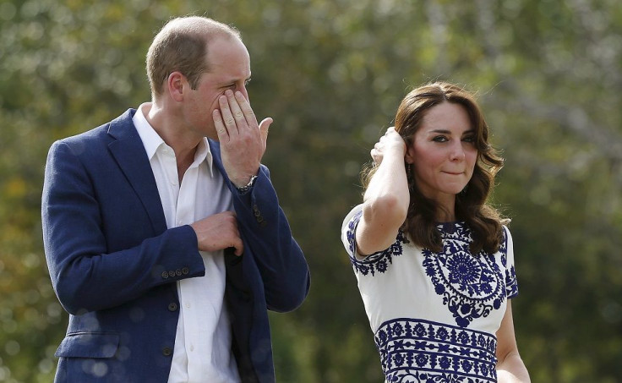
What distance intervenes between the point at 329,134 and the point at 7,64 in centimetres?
452

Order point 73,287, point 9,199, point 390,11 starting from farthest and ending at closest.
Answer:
1. point 390,11
2. point 9,199
3. point 73,287

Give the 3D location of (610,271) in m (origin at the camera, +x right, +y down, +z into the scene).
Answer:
(4.42, 1.18, 34.22)

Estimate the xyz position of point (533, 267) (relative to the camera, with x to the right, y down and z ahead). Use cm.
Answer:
(322, 110, 3359)

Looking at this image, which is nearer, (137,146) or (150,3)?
(137,146)

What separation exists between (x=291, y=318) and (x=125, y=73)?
14.5ft

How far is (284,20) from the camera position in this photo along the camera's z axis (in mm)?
31219

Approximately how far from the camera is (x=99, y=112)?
92.5ft

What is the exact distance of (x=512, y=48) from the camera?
38.1 meters

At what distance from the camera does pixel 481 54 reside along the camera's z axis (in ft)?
116

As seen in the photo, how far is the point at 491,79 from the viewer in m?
34.5

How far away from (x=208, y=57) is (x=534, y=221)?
2592 cm

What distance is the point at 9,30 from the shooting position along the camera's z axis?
35125 mm

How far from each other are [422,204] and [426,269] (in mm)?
407

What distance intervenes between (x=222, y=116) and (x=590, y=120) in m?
28.5

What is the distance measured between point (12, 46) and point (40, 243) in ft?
21.7

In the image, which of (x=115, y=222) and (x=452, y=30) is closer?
(x=115, y=222)

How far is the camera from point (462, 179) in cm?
842

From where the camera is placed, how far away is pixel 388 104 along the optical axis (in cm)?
3131

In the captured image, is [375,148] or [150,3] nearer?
[375,148]

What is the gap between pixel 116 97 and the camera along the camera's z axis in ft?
95.1

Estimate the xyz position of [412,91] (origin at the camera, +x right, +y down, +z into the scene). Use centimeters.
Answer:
(38, -37, 873)

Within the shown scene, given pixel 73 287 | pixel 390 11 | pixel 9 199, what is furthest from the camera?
pixel 390 11
